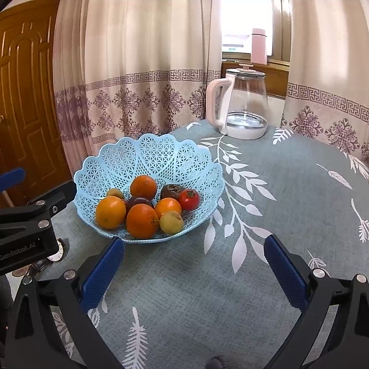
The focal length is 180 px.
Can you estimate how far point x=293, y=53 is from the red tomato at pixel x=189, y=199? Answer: 556 millimeters
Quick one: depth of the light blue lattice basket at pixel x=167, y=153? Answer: 316 millimeters
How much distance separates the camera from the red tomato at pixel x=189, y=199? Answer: 224 millimeters
